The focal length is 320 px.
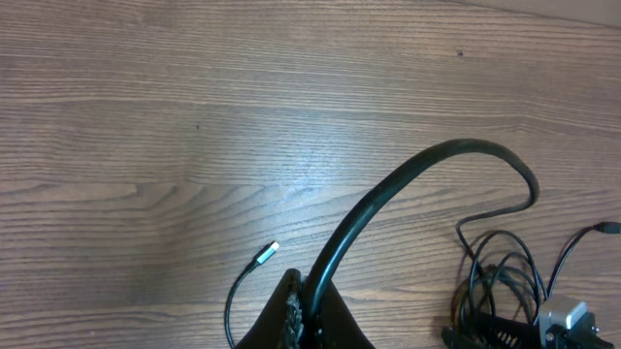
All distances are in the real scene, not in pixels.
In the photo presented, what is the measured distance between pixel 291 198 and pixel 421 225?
167 mm

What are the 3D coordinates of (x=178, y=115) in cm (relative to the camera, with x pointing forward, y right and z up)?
(33.9, -14.4, 6.4)

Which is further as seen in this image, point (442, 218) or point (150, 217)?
point (442, 218)

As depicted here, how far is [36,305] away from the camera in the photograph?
297 millimetres

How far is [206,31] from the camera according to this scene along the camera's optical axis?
13.88 inches

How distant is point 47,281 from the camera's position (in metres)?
0.301

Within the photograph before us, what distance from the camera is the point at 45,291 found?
0.983 feet

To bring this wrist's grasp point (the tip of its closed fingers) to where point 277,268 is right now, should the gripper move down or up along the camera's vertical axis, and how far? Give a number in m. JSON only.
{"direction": "down", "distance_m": 0.070}

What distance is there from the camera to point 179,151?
1.103ft

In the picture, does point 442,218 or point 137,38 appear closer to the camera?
point 137,38

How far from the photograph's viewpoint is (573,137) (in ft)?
1.505

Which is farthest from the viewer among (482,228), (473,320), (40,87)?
(482,228)

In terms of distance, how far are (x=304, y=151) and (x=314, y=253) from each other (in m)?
0.118

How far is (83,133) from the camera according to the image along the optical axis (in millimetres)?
317

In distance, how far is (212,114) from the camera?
34.7cm

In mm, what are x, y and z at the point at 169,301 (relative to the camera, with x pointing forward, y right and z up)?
(323, -147, -131)

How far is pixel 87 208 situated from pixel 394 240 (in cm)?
33.6

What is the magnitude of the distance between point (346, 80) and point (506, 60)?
0.798 ft

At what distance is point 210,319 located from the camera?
0.330 meters

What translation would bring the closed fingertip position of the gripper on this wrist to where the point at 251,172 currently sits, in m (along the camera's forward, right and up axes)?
(0.256, -0.066, 0.037)

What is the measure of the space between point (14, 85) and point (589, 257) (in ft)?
2.412

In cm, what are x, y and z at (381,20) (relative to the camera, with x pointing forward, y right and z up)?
(40.3, 9.0, 19.8)

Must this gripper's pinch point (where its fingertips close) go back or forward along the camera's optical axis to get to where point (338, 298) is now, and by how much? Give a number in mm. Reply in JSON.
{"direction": "back", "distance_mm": 21}

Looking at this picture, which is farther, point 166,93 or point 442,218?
point 442,218

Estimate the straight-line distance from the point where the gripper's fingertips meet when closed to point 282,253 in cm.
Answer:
26.5

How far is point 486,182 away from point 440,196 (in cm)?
7.4

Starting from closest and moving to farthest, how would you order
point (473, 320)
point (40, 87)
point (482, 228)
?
1. point (40, 87)
2. point (473, 320)
3. point (482, 228)
